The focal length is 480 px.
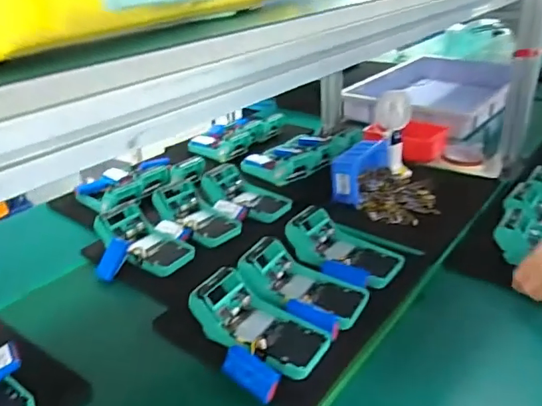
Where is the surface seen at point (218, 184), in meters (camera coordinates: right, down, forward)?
(-0.102, -0.035, 0.934)

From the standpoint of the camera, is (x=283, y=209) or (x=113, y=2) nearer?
(x=113, y=2)

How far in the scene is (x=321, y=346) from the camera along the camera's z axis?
586 mm

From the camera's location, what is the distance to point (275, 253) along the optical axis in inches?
28.24

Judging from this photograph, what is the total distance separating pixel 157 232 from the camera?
0.841m

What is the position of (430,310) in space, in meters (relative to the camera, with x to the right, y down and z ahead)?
(0.221, 0.149, 0.690)

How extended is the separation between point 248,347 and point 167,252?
28.0 centimetres

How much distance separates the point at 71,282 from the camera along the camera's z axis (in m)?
0.771

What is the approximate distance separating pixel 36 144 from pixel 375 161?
0.798m

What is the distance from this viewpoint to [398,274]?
726mm

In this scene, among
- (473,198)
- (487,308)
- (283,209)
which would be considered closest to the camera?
(487,308)

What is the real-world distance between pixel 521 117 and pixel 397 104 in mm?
258

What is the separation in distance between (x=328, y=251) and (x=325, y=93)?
25.04 inches

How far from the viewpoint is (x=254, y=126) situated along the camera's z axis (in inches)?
49.37

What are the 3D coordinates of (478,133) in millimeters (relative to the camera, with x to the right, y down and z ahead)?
(571, -194, 1369)

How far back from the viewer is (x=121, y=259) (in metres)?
0.759

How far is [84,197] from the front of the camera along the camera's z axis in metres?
0.991

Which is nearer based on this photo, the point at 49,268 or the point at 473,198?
the point at 49,268

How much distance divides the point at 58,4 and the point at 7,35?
0.034 metres

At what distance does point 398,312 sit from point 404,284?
58 mm

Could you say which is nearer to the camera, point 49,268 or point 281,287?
point 281,287

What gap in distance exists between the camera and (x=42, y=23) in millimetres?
256

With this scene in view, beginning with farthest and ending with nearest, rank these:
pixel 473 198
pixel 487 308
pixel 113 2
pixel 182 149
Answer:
pixel 182 149 → pixel 473 198 → pixel 487 308 → pixel 113 2
